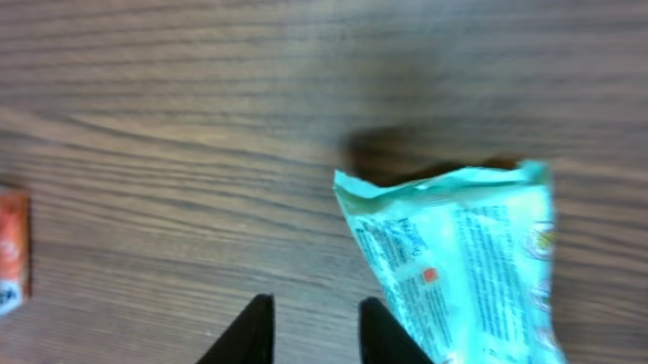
sensor-to-surface at (x=24, y=305) distance:
8.5 inches
the surface at (x=372, y=310) depth from viewpoint:
3.2 inches
range to the surface at (x=308, y=70):
5.9 inches
line length the surface at (x=308, y=70) to the surface at (x=24, y=94):
5.6 inches
distant one of the surface at (x=530, y=81), the surface at (x=72, y=319):
the surface at (x=72, y=319)
